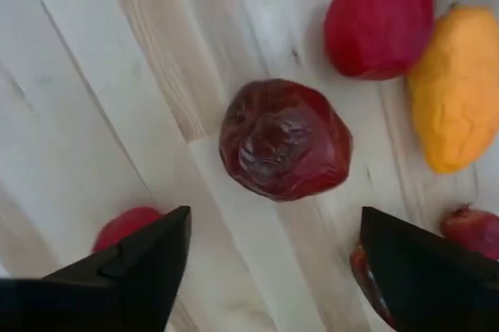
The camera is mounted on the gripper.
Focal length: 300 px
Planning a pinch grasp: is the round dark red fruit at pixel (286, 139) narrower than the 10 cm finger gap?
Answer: yes
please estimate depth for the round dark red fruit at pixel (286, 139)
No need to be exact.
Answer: roughly 17 cm
